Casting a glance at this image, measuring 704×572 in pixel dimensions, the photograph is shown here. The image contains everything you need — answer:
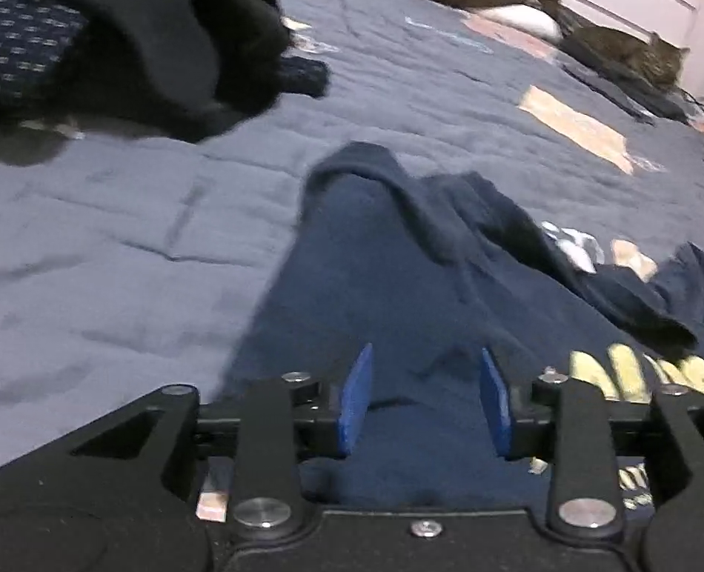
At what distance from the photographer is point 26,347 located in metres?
0.221

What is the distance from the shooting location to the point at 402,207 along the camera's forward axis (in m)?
0.286

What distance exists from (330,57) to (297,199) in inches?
14.11

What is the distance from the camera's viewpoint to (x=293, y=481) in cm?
7.5

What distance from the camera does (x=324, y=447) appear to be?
0.106 m

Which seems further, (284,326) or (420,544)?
(284,326)

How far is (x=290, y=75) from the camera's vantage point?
1.647 feet

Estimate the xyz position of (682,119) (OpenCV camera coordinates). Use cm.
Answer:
(81.1, -39.9, 116.5)

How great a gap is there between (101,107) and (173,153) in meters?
0.068

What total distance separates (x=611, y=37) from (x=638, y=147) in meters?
0.749

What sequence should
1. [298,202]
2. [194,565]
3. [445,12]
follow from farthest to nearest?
[445,12]
[298,202]
[194,565]

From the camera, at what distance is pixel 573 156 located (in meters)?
0.674

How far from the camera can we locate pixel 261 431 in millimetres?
90

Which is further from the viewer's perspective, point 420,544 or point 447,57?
point 447,57

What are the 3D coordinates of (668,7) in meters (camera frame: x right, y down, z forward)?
(1.048, -0.922, 1.487)

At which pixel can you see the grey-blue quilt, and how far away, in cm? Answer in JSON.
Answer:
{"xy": [27, 250], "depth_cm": 26.1}

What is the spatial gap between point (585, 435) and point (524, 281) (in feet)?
0.948

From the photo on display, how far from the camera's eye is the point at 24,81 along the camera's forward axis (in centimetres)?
27.6
